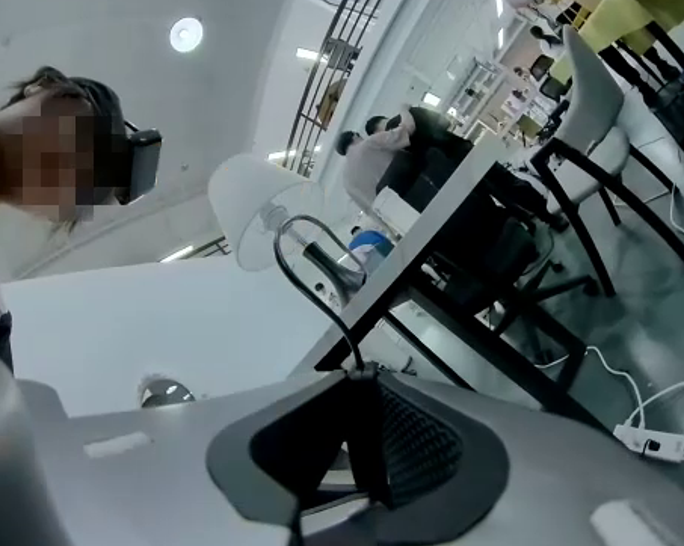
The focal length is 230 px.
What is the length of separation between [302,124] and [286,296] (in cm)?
305.1

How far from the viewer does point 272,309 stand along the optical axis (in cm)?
237.4

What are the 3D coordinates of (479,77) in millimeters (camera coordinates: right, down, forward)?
(1576, -2330, 1902)

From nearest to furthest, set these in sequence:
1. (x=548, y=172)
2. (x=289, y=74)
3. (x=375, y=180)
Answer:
(x=548, y=172) → (x=375, y=180) → (x=289, y=74)

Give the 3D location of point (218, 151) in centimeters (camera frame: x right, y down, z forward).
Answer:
(-280.0, -264.4, 447.5)

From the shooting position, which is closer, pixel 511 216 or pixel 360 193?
pixel 511 216

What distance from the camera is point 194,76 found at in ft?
9.309

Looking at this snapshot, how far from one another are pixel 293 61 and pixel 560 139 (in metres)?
4.966

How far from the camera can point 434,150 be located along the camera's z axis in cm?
105.7

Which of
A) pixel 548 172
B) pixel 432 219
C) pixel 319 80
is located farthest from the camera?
pixel 319 80

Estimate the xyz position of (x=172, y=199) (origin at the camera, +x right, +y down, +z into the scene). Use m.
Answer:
(-3.968, -1.642, 4.649)

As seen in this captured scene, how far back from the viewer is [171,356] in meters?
1.720

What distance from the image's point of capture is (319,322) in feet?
8.167

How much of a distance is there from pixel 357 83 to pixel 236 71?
8.075 ft

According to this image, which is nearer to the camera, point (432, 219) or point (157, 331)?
point (432, 219)

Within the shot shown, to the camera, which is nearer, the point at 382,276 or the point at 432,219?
the point at 432,219

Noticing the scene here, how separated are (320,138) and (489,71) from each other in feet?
8.857

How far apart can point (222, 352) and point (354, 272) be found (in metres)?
2.034

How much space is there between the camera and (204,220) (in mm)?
5448

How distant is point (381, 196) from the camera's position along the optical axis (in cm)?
68.7

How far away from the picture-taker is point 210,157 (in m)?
4.480

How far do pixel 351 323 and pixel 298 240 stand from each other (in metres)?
0.259

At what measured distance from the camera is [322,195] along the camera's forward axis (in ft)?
1.455
